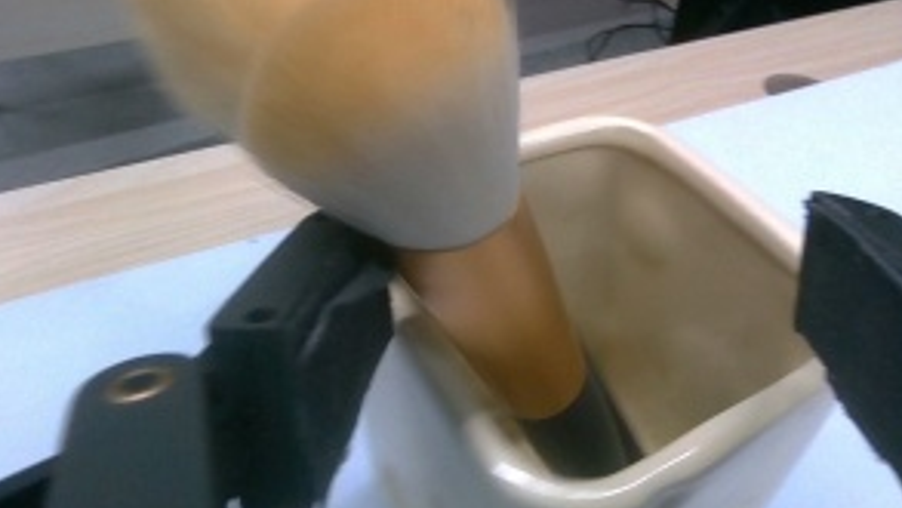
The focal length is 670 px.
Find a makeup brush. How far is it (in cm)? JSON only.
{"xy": [346, 66], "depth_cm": 6.4}
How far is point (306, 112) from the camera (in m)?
0.064
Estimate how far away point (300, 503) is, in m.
0.069
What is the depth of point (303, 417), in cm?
6.6
